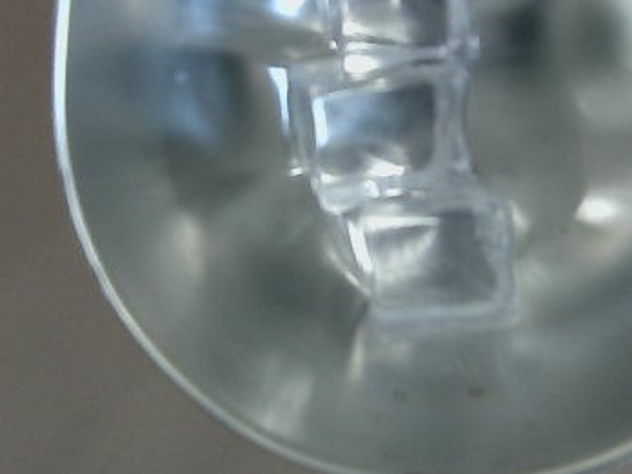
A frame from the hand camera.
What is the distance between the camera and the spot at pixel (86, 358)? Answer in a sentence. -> The camera's distance to the spot at pixel (86, 358) comes out to 13.7 inches.
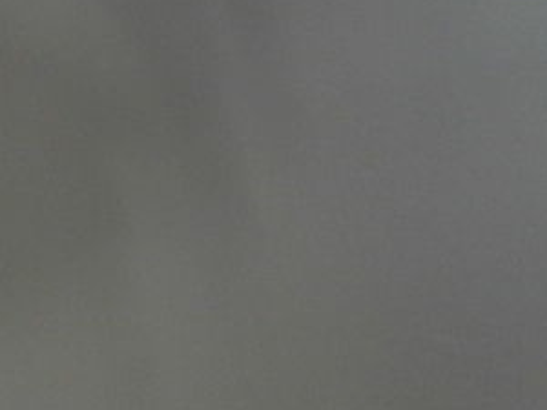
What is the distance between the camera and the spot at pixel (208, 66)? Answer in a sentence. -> The camera's distance to the spot at pixel (208, 66) comes out to 14.7 inches.
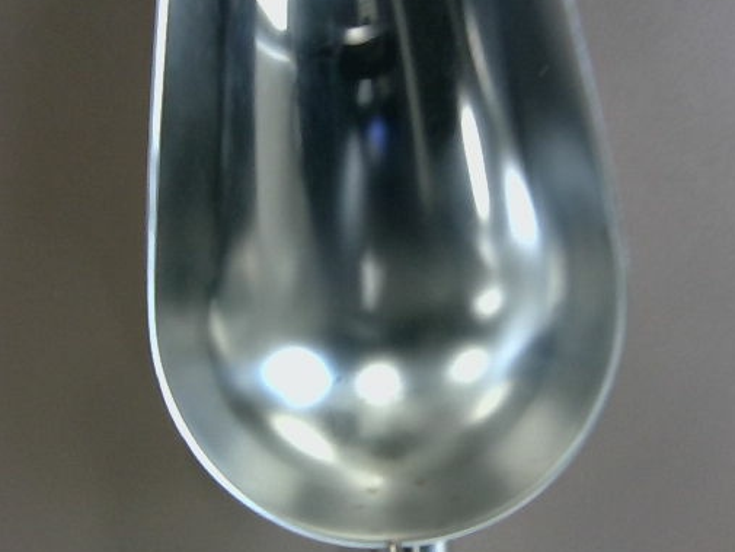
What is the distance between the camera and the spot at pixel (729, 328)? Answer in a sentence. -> The camera's distance to the spot at pixel (729, 328) comes out to 7.3 inches.
